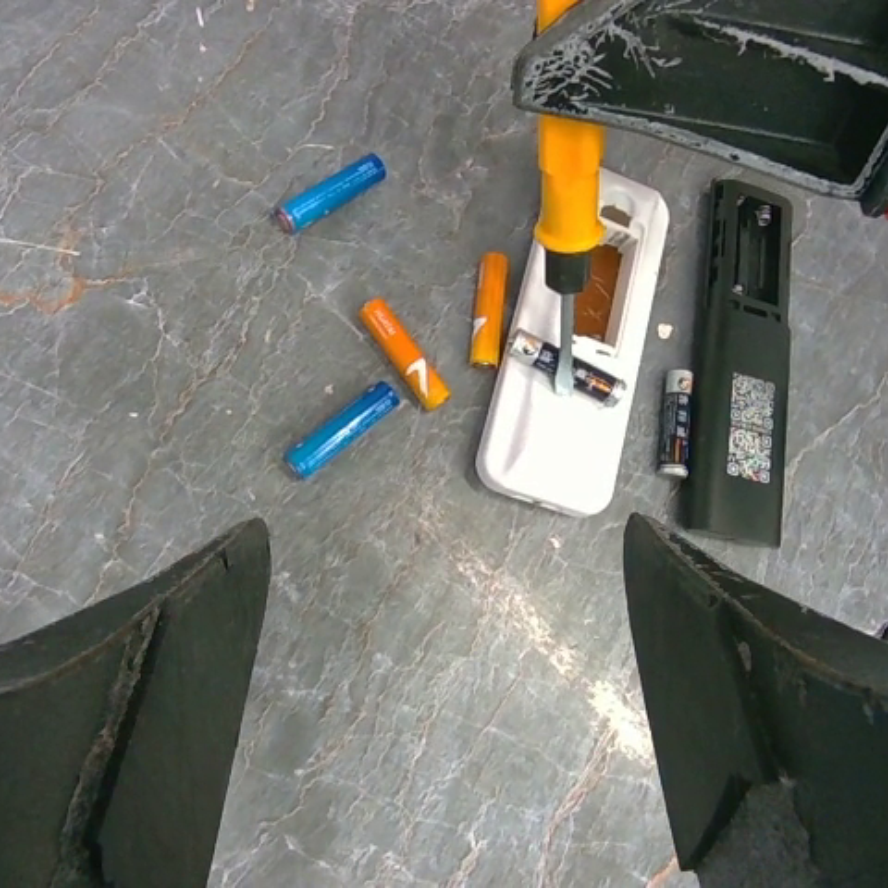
To bring the black remote near (737, 369) to the white remote near (544, 446), is the motion to the right or to the left in the image?
left
Is the black remote near (737, 369) over 20 millimeters across?
Yes.
